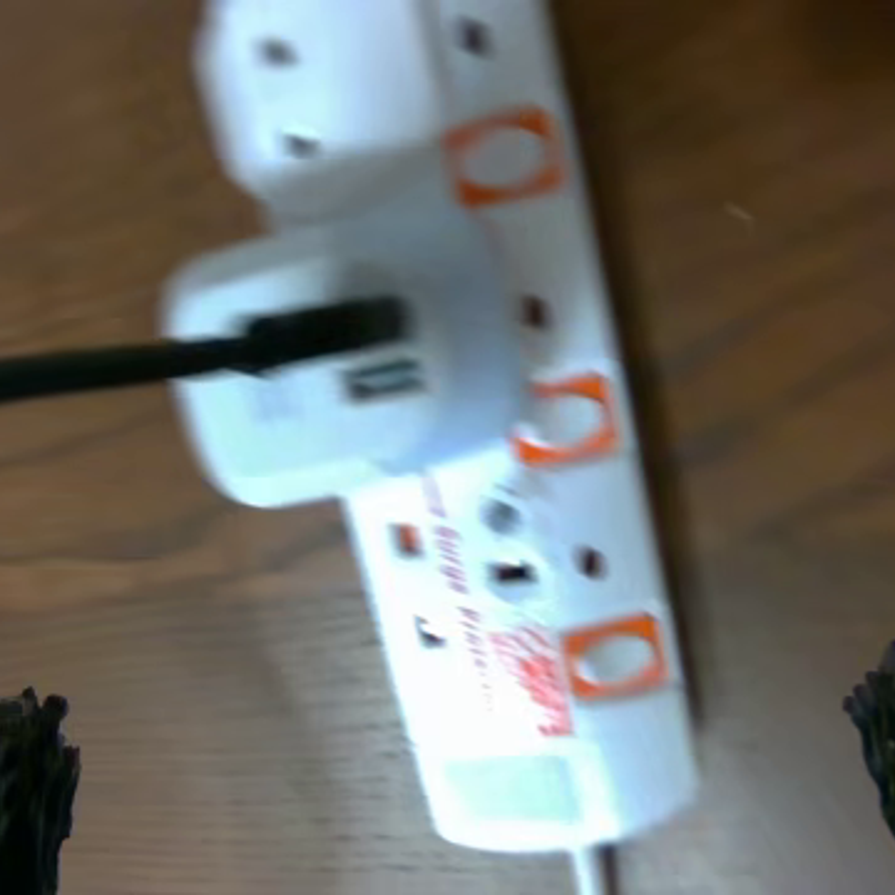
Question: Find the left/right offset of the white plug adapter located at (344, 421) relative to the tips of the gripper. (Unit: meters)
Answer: It comes to 0.016 m to the left.

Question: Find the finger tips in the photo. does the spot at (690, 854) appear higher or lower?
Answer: In the photo, the spot at (690, 854) appears lower than the finger tips.

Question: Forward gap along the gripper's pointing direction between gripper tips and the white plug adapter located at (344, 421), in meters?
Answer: Approximately 0.061 m.

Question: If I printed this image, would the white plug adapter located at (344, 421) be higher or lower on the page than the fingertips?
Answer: In the image, the white plug adapter located at (344, 421) appears higher than the fingertips.

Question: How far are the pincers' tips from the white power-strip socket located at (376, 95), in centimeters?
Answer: About 12.0 cm straight-line.

